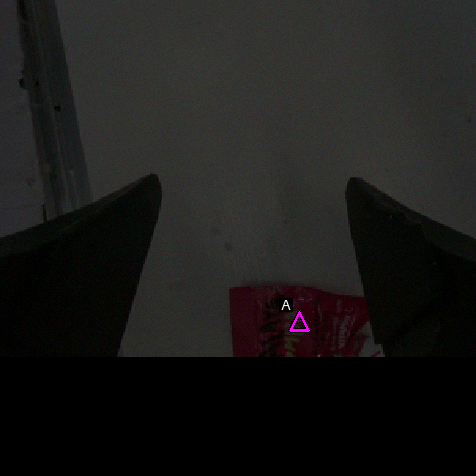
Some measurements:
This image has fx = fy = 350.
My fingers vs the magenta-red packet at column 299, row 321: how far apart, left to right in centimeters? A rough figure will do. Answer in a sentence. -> The left/right gap between the gripper fingers and the magenta-red packet at column 299, row 321 measures 3 cm right.
